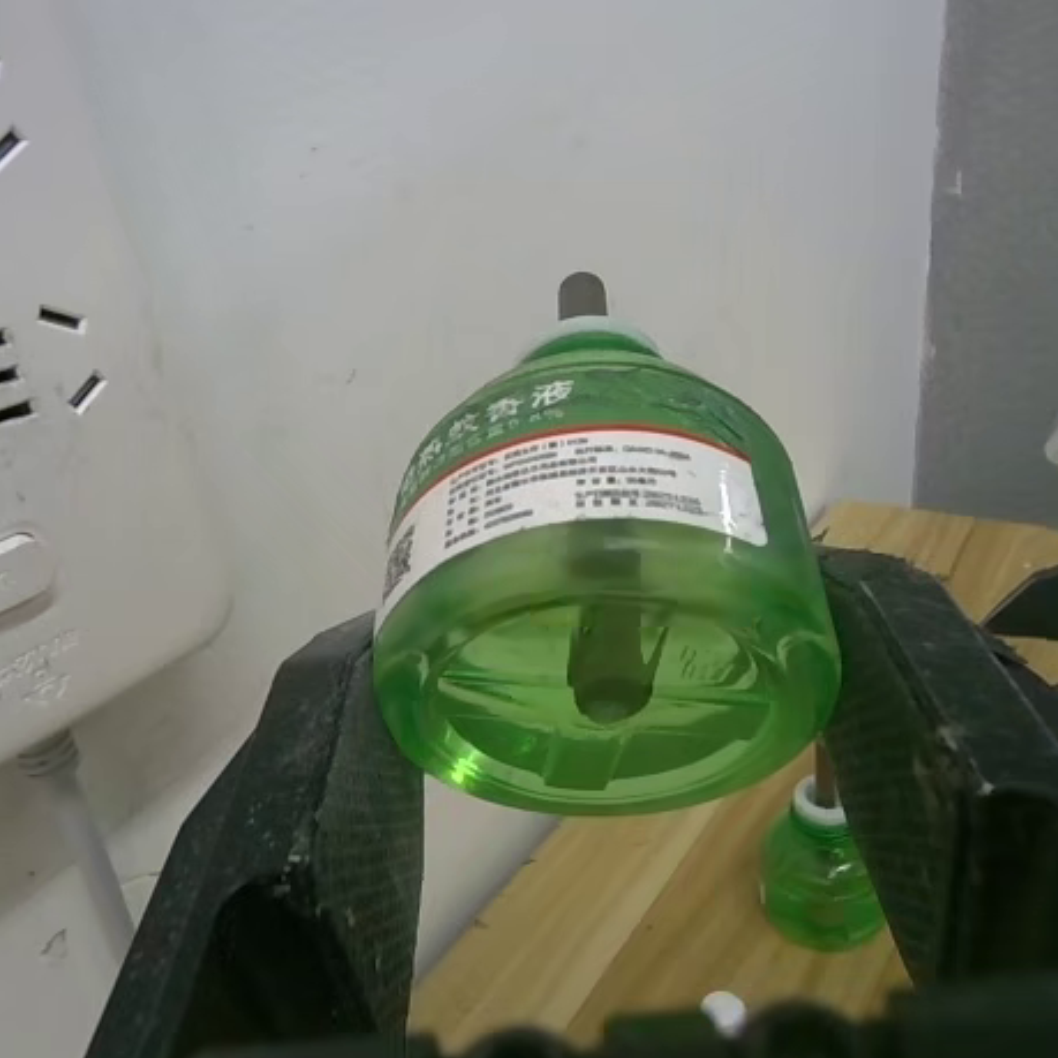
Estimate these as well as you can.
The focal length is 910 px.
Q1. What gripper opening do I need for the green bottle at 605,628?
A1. roughly 5.0 cm

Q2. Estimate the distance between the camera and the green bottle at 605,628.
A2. roughly 7.9 cm

